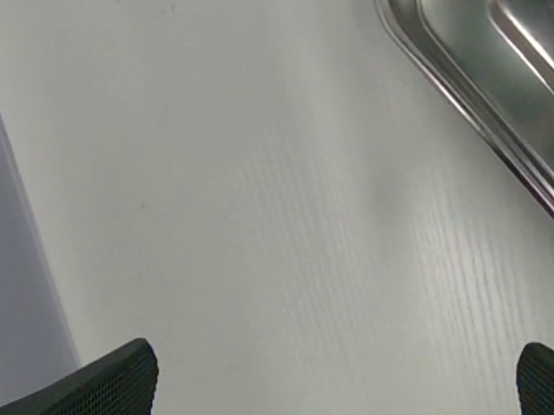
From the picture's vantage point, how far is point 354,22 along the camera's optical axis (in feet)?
0.957

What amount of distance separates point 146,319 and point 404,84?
7.54 inches

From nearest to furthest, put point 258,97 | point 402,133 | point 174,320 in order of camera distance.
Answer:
point 402,133
point 258,97
point 174,320

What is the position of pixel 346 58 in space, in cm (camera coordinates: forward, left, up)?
(29.6, -3.2, 6.7)

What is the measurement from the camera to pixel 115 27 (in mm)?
337

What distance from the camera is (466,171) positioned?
0.284 meters

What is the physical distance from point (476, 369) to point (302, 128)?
14.4 cm

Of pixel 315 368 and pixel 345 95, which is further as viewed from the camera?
pixel 315 368

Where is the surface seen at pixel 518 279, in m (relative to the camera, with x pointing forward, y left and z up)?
(0.284, -0.112, -0.033)

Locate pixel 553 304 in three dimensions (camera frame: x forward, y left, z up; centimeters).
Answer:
(28.0, -12.7, -4.4)

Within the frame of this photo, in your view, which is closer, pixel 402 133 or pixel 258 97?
pixel 402 133

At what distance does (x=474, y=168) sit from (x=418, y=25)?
0.217 ft

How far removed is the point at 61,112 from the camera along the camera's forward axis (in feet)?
1.178

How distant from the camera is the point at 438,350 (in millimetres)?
304

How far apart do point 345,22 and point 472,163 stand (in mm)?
85

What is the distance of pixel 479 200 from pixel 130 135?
18.1cm

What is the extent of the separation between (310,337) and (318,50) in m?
0.142

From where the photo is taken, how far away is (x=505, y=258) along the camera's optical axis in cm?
28.5

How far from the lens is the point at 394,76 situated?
0.289 meters

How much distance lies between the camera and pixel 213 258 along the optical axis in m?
0.341

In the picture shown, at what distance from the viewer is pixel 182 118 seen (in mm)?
333

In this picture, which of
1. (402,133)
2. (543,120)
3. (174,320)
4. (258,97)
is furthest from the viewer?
(174,320)

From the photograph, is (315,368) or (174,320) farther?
(174,320)
